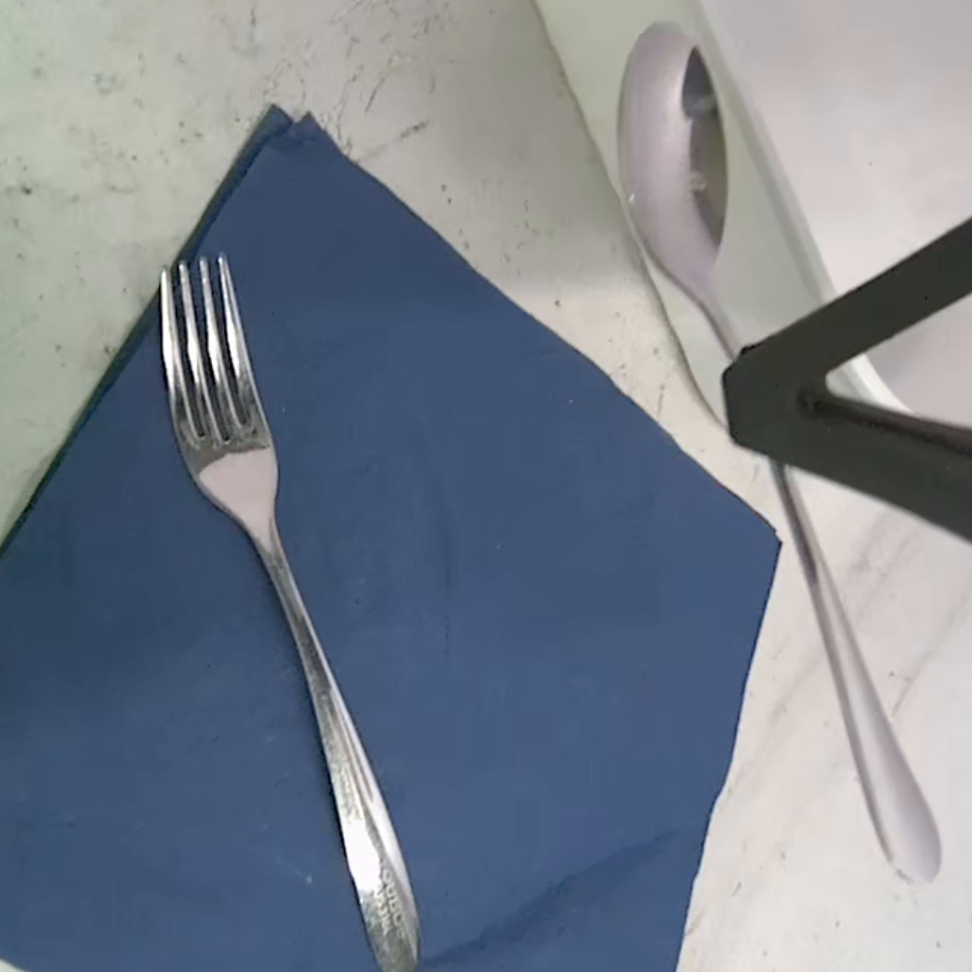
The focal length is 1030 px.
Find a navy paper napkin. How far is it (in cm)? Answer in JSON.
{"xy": [96, 798], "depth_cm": 22.1}
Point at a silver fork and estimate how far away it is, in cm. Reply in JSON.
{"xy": [206, 364], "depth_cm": 24.9}
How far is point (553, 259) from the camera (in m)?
0.314
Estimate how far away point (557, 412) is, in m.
0.299
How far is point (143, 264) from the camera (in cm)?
25.2
